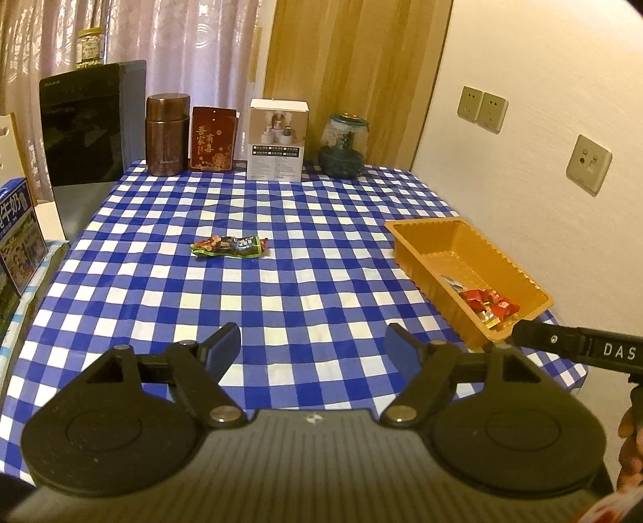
What distance is the orange tray at 426,237 from the camera at? -> Looks like 523 mm.
What distance is the checked table at 281,305 from the camera at? -> Looks like 390 mm.
What distance is the point at 325,370 from the camera at? -> Looks like 316 mm.
What distance is the point at 351,405 from the camera at? -> Looks like 284 mm.
What distance is the point at 251,230 from the camera at? -> Looks like 522 mm.
What distance is the point at 435,165 from the camera at? -> Looks like 807 mm.
